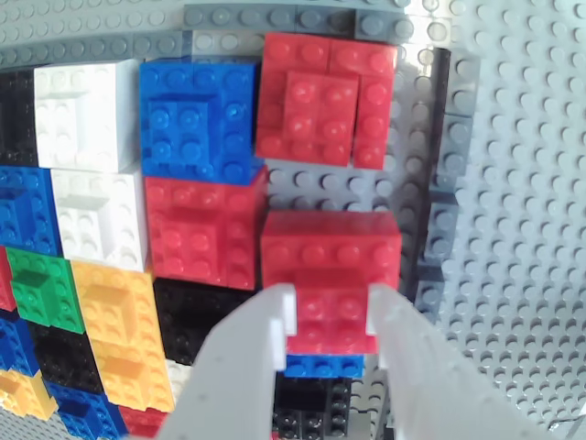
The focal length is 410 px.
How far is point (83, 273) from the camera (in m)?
0.132
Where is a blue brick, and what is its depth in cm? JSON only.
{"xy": [196, 104], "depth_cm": 10.4}
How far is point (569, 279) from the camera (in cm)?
14.0
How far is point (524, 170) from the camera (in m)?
0.131
